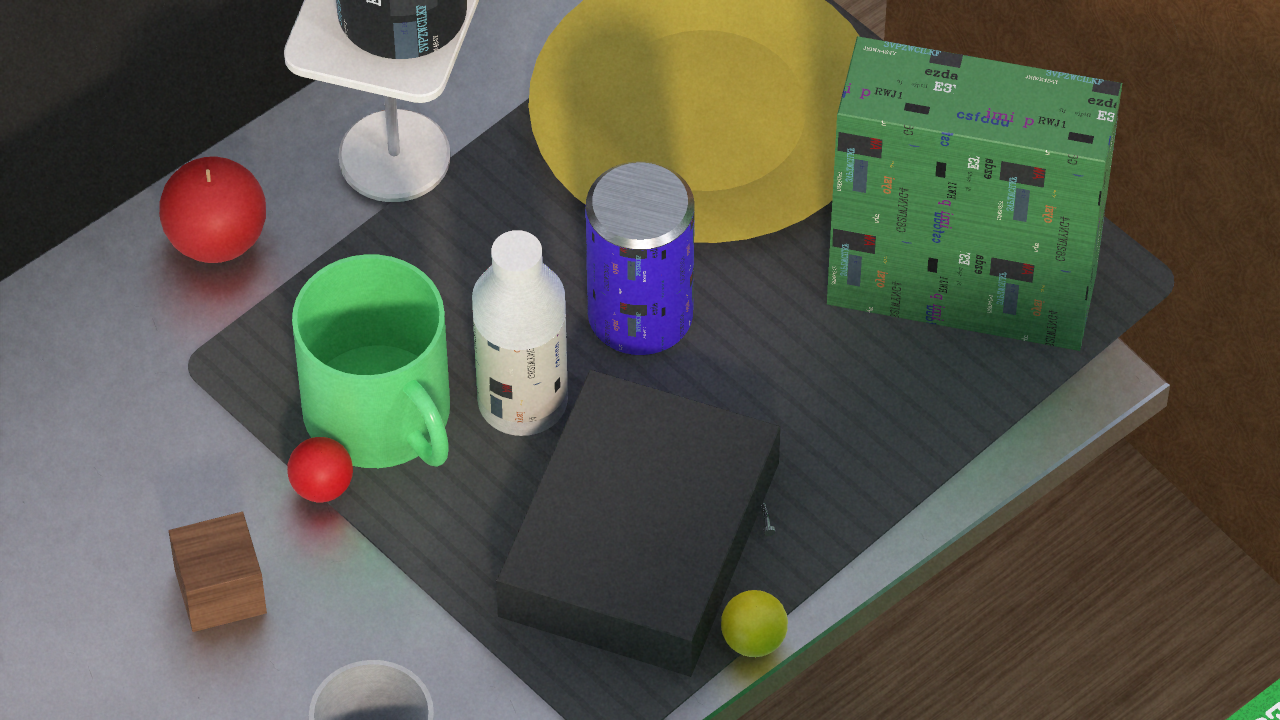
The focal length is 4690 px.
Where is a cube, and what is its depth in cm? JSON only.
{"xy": [217, 571], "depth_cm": 278.3}
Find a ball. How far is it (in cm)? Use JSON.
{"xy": [320, 469], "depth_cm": 283.2}
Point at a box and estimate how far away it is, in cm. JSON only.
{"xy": [970, 192], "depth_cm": 281.3}
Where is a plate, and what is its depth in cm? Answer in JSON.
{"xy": [699, 103], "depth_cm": 302.8}
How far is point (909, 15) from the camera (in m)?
3.510
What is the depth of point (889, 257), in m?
2.887
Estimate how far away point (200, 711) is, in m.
2.782
